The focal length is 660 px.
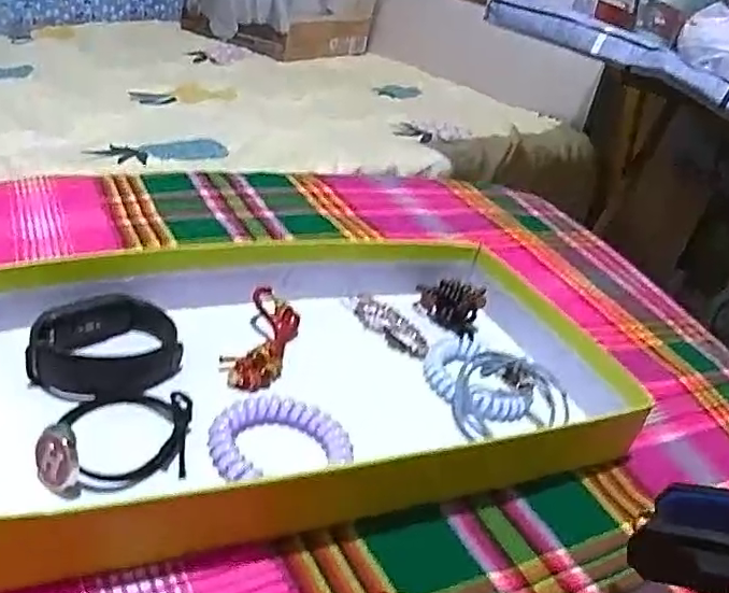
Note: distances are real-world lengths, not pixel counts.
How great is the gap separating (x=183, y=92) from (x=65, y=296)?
2.760 feet

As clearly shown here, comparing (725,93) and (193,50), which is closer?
(725,93)

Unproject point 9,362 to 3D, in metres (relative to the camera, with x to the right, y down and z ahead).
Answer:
(-0.151, 0.021, 0.253)

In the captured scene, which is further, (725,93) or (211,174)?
(725,93)

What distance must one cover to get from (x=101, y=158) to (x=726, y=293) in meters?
1.280

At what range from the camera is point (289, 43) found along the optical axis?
4.751ft

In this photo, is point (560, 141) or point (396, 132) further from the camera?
point (560, 141)

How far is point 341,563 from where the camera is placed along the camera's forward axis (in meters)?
0.204

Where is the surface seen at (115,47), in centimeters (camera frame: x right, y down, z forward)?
(-51.2, -55.9, 128.4)

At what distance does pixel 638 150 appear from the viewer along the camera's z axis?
104.1 cm

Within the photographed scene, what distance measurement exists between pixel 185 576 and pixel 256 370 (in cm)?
10.3

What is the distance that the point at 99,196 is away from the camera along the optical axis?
41.7cm

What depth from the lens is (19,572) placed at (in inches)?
6.26

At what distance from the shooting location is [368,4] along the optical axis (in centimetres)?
157.3

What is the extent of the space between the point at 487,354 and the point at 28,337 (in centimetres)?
20.2

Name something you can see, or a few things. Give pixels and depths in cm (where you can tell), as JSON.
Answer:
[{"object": "lilac coil tie", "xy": [279, 439]}, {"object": "black band", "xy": [100, 355]}, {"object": "black cord bracelet", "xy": [118, 447]}, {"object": "red-orange cord", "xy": [267, 355]}, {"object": "yellow-green tray", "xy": [246, 505], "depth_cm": 18.7}]

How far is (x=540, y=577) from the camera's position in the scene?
21.8 cm

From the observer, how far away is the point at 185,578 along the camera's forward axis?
18.3cm
